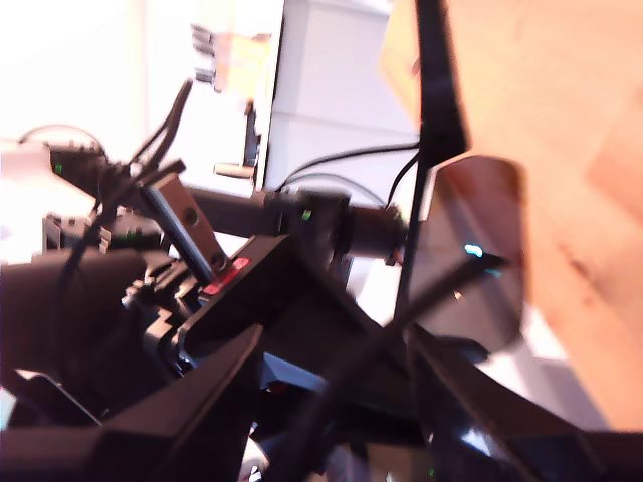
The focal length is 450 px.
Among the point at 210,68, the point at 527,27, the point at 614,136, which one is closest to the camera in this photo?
the point at 614,136

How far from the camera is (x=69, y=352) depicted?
7.85 inches

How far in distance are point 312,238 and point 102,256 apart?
0.878 feet

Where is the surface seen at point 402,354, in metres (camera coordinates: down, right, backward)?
(0.037, 0.025, -0.151)

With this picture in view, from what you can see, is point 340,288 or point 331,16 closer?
point 340,288

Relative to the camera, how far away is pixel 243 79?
10.746ft

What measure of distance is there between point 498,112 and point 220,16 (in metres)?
3.152

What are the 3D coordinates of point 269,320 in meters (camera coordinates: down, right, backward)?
(0.029, -0.022, -0.171)

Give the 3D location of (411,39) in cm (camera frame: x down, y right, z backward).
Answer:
(-29.2, 11.9, -65.4)

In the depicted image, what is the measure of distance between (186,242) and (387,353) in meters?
0.081

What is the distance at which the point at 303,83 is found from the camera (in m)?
2.771

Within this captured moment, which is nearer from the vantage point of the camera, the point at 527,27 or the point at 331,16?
the point at 527,27

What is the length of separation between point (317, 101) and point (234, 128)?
0.903 m

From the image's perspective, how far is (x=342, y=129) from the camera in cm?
291.6

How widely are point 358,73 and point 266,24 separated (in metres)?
0.831

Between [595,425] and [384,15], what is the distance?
105.33 inches

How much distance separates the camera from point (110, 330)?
0.212 m

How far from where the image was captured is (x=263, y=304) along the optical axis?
0.172 metres

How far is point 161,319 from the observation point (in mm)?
199

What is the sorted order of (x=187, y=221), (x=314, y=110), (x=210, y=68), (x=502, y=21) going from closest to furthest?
(x=187, y=221)
(x=502, y=21)
(x=314, y=110)
(x=210, y=68)

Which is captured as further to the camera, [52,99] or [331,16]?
[52,99]

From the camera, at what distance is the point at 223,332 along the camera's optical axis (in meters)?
0.162

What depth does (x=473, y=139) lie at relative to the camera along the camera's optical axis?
0.423 meters
